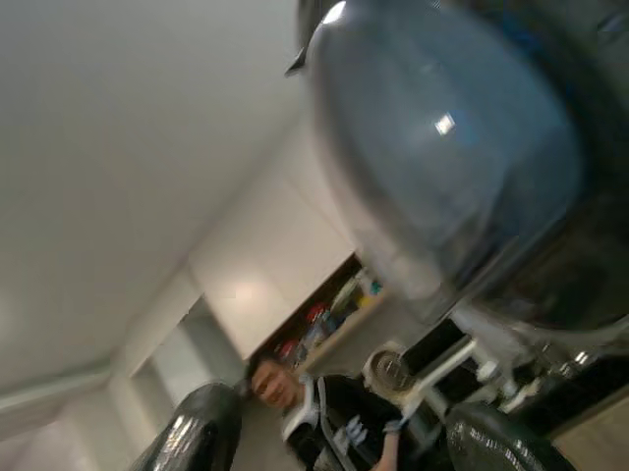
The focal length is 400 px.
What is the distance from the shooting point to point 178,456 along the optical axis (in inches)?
2.73

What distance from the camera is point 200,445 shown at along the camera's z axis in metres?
0.068

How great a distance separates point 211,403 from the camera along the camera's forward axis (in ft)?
0.274

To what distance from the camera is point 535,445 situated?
7.6 cm

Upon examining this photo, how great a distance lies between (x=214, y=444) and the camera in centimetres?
7.3
